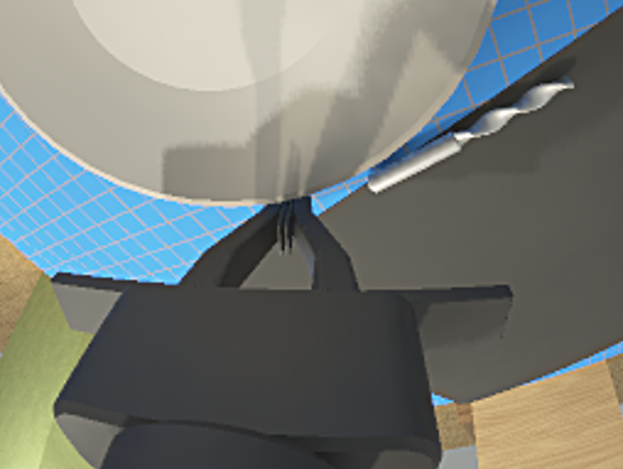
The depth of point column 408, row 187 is 17.9 cm.
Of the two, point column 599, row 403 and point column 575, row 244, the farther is point column 599, row 403.
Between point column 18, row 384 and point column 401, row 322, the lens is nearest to point column 401, row 322.
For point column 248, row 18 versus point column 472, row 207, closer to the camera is point column 248, row 18.
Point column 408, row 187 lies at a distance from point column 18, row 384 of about 162.0 cm.
